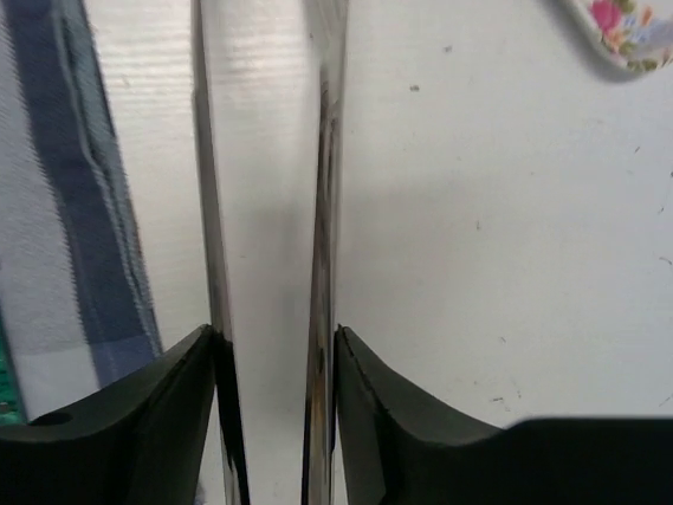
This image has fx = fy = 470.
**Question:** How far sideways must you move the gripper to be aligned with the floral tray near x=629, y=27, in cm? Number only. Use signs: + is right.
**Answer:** 16

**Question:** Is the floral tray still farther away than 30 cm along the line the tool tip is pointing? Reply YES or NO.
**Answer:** NO

